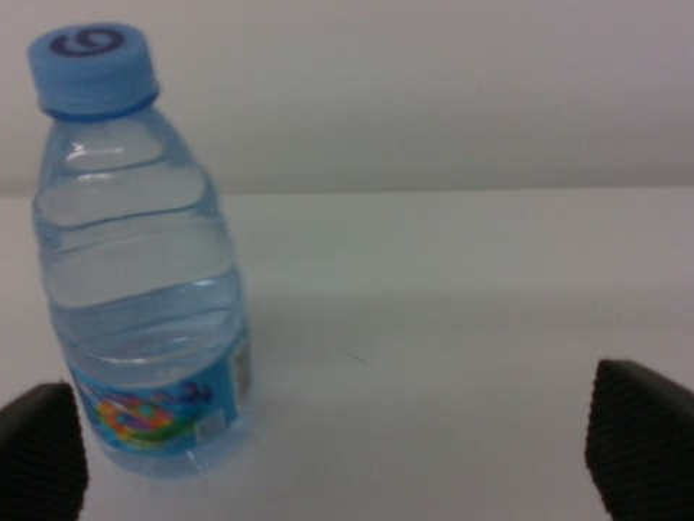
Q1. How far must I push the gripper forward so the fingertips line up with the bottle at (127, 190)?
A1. 3.0 in

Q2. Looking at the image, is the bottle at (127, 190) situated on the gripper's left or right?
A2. left

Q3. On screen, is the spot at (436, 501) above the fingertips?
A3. no

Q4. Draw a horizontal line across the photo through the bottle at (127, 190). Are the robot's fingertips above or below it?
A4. below

